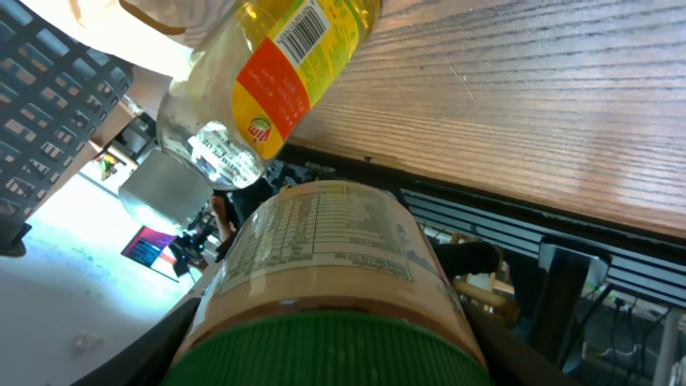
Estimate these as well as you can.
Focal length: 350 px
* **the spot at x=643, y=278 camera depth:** 0.241m
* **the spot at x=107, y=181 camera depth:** 4.007m
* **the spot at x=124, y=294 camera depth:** 3.921m
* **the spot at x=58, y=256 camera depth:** 3.703m
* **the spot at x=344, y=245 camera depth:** 0.078m
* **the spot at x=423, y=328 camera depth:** 0.063m
